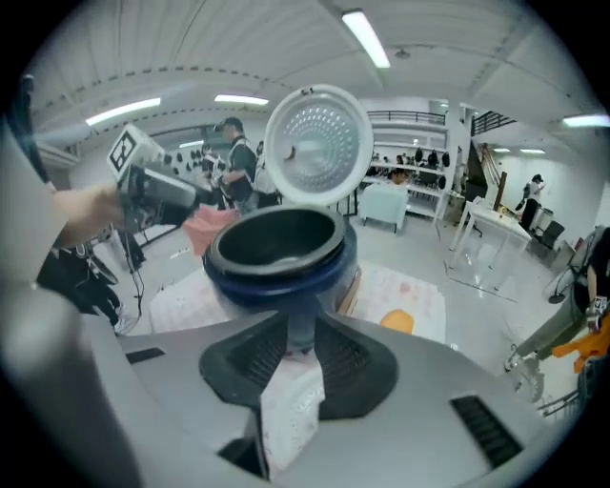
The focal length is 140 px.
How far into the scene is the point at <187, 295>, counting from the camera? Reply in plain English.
Depth: 39.5 centimetres.
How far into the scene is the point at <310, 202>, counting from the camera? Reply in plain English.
Depth: 34.7 centimetres.
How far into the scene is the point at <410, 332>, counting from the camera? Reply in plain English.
Depth: 22.4 centimetres.
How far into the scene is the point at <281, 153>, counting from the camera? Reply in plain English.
Depth: 32.8 centimetres.
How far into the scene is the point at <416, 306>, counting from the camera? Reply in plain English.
Depth: 31.2 centimetres.
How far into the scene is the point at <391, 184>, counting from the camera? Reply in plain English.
Depth: 215.5 centimetres.
